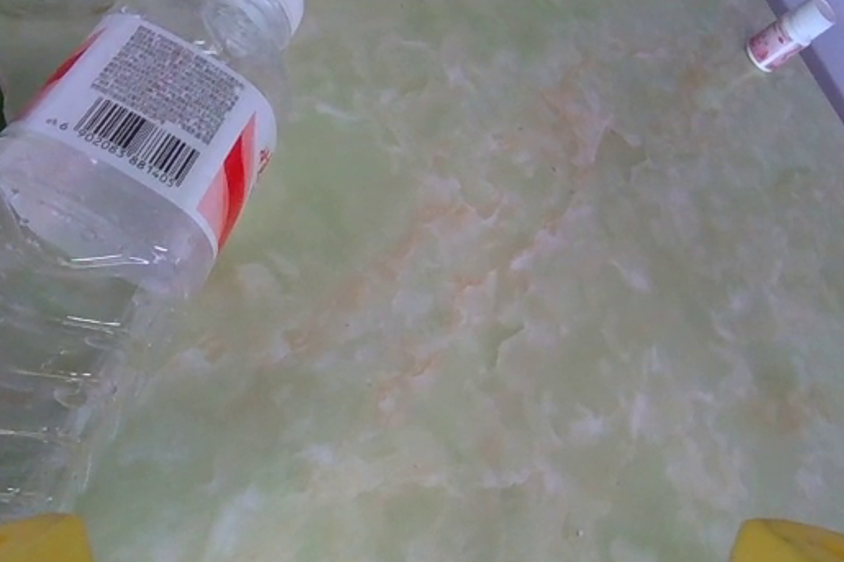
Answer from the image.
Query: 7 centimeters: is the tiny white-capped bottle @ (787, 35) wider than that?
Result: no
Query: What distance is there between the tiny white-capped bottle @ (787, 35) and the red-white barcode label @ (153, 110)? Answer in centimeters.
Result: 47 centimeters
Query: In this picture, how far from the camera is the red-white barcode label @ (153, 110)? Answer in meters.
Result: 0.17 meters
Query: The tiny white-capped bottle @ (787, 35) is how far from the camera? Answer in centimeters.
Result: 46 centimeters
